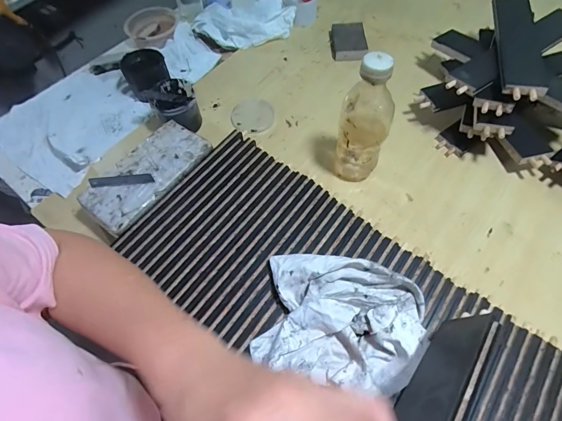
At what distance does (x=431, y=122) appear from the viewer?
0.632m

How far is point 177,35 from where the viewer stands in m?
0.802

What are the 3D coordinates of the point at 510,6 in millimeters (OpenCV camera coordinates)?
(423, -378, 626)

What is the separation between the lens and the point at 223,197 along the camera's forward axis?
51.1cm

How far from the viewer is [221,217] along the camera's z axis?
495 mm

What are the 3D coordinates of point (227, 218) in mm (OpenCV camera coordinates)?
(-78, 12, 495)

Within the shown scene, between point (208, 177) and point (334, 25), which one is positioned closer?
point (208, 177)

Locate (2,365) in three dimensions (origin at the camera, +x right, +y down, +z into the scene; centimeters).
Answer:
(-16.2, 9.0, 19.7)

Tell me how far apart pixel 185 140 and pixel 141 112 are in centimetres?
21.1

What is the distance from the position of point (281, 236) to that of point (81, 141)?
456mm

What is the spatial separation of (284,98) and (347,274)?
1.361ft

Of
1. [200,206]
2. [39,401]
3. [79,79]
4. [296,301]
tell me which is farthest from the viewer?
[79,79]

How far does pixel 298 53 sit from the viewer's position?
0.755 m

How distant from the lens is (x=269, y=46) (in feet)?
2.546

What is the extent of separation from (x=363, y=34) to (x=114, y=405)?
2.636 feet

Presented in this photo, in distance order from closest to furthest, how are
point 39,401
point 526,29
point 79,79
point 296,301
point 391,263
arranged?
point 39,401
point 296,301
point 391,263
point 526,29
point 79,79

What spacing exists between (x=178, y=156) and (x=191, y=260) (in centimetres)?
17.6

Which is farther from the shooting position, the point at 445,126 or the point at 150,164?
the point at 445,126

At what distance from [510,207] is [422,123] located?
21.2 cm

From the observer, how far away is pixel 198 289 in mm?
442

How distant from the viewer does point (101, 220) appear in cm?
48.9

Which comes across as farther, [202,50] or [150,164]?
[202,50]

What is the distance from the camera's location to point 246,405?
167mm
